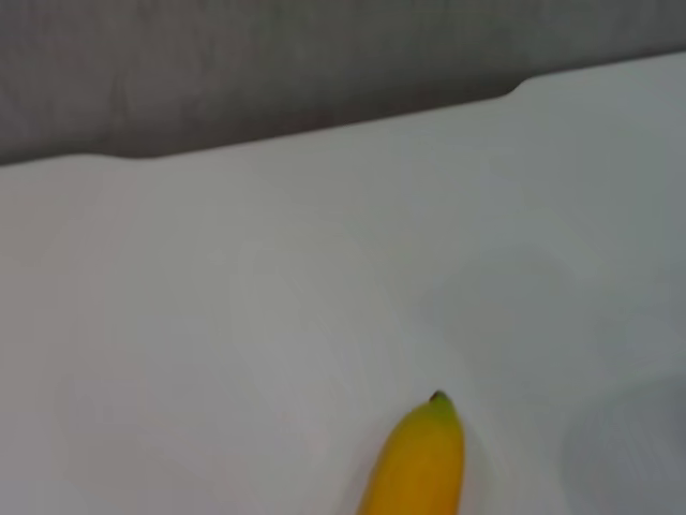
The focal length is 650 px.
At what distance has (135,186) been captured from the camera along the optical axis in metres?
0.43

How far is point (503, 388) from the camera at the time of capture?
0.36m

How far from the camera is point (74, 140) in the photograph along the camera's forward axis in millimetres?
443

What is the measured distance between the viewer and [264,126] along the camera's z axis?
48.5cm

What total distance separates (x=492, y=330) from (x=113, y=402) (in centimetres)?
21.4

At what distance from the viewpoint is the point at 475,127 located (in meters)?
0.50

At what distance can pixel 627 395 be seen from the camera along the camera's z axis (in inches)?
14.10

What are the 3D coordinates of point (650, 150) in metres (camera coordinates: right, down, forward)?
(0.228, -0.080, 0.478)

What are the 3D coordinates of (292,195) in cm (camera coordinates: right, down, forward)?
(-3.0, -4.4, 44.1)

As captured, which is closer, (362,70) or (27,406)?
(27,406)

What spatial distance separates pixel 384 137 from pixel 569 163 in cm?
13.4

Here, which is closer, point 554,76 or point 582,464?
point 582,464

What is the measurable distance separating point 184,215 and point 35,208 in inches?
3.68

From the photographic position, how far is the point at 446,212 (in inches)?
17.34

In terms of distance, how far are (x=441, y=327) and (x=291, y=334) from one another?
8.8 centimetres

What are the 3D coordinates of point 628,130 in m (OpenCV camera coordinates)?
(0.220, -0.098, 0.496)

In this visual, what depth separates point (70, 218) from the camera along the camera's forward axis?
41.7 centimetres

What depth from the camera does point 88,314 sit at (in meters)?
0.37

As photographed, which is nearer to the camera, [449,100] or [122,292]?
[122,292]

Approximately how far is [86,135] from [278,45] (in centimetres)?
14.3

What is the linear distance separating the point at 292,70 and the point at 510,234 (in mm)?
189
